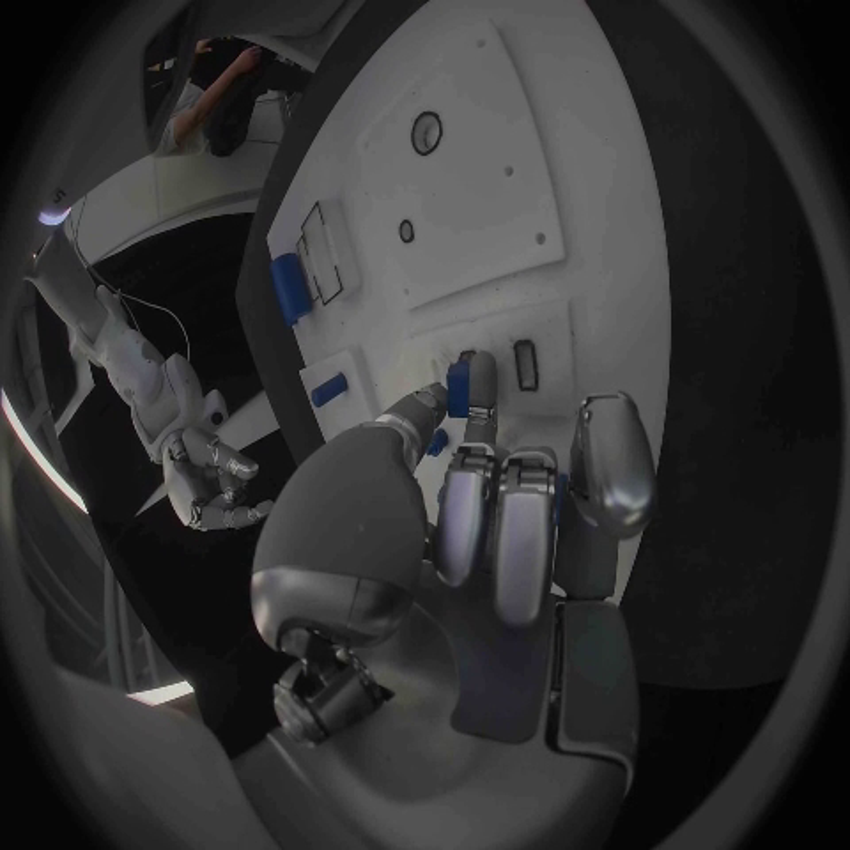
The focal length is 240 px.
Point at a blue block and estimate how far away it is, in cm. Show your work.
Pixel: (291, 287)
Edge pixels: (281, 257), (300, 318)
Apparent size = √((300 - 281)² + (318 - 257)²) = 64 px
Physical size ≈ 6.0 cm
Distance from the camera = focal length × physical size / apparent size = 240 × 6.0 / 64 = 22.5 cm
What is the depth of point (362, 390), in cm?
23.0
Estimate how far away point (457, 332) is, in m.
0.144
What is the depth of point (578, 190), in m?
0.080
